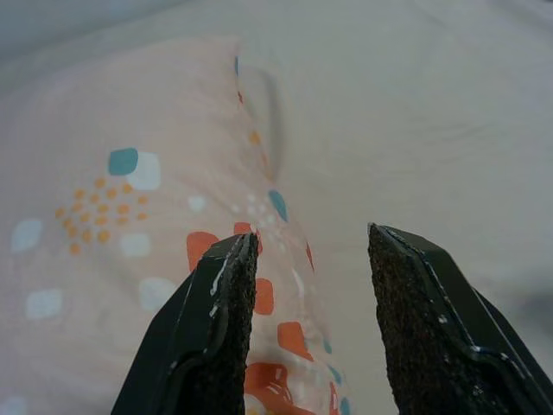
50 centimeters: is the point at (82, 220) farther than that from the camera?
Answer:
No
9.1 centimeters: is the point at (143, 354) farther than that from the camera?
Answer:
No
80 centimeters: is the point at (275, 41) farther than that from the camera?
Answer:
No
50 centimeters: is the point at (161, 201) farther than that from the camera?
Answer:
No
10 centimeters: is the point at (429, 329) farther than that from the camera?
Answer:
No
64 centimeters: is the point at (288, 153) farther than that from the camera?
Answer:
No
